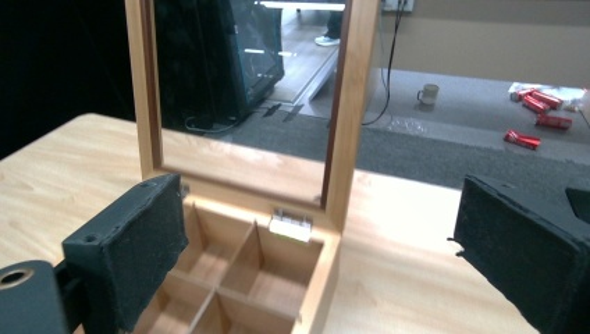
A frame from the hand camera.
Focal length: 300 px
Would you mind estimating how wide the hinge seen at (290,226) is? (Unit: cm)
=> 2.2 cm
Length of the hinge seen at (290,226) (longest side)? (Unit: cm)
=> 3.8 cm
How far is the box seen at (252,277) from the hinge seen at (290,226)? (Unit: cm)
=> 7.4 cm
